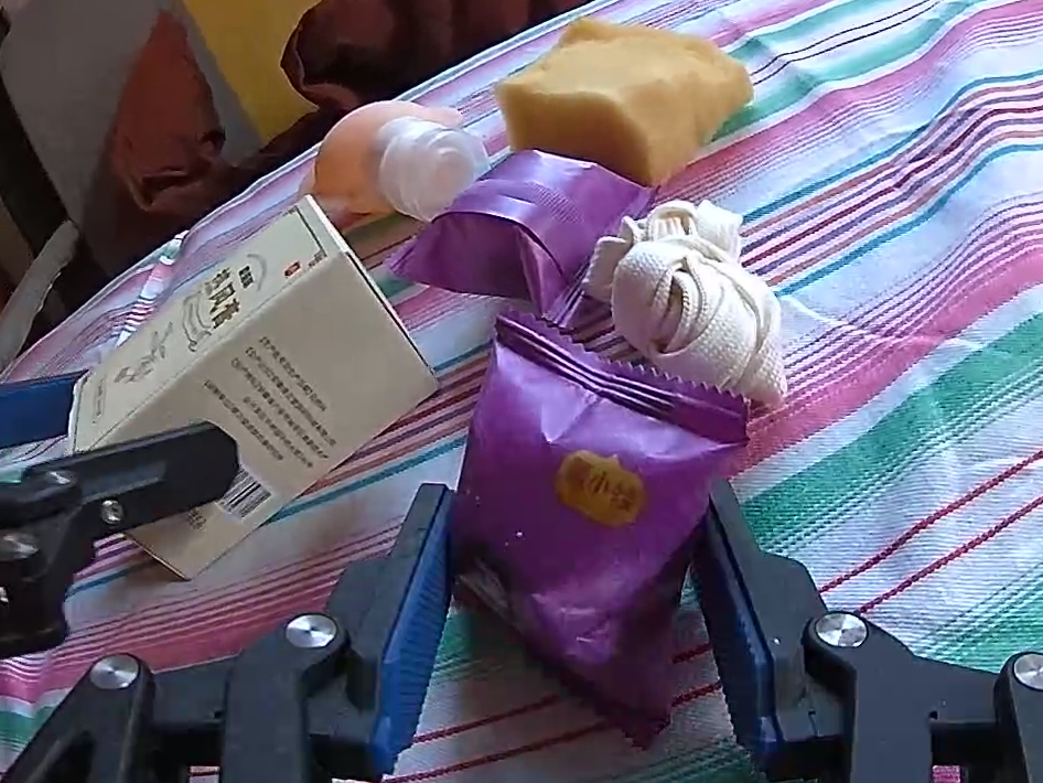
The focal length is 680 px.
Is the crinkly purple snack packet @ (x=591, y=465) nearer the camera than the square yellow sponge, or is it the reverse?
the crinkly purple snack packet
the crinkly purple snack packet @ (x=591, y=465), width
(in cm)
3.8 centimeters
